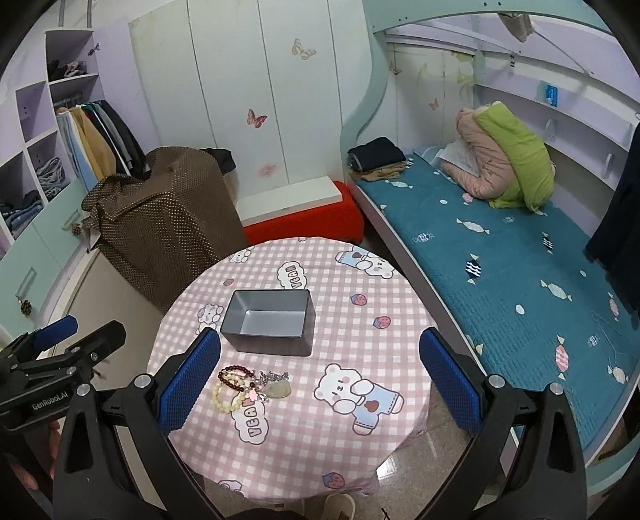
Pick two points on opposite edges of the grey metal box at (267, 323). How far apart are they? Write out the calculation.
Actual size ≈ 11.4 cm
Endpoints: (266, 354), (269, 289)
Size in pixels = √((269 − 266)² + (354 − 289)²) = 65 px
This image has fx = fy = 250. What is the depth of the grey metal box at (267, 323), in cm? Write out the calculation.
Distance = focal length × actual size ÷ size in pixels = 250 × 11.4 ÷ 65 = 43.8 cm
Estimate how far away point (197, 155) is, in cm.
97.8
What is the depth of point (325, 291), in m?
0.491
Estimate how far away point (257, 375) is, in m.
0.376
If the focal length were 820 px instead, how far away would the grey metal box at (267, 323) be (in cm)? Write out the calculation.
Distance = focal length × actual size ÷ size in pixels = 820 × 11.4 ÷ 65 = 143.8 cm
